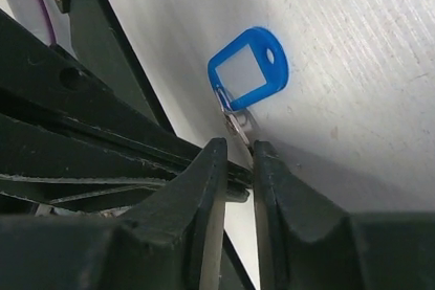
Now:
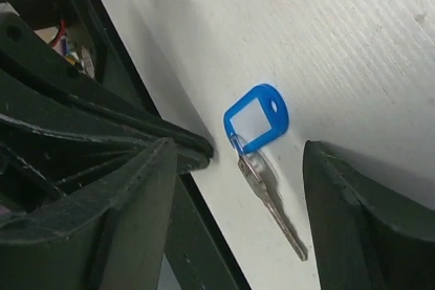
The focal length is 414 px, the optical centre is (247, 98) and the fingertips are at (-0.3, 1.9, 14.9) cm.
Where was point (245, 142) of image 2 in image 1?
[233, 98]
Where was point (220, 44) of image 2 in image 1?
out of view
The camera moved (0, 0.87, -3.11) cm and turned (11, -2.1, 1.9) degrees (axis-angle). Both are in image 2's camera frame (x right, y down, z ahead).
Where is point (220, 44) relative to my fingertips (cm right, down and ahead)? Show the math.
Match in image 1: out of view, so can't triangulate
Depth ≈ 18.6 cm
Right of the camera = (x − centre x) × depth ÷ focal length = (220 − 247) × 18.6 ÷ 414 = -1.2 cm
Down from the camera = (y − centre y) × depth ÷ focal length = (44 − 98) × 18.6 ÷ 414 = -2.4 cm
Offset = (right, down, depth) − fingertips = (-1.2, -2.4, 18.6) − (-0.3, 1.9, 14.9) = (-0.9, -4.3, 3.7) cm
If I closed now, would that point be between the fingertips? no
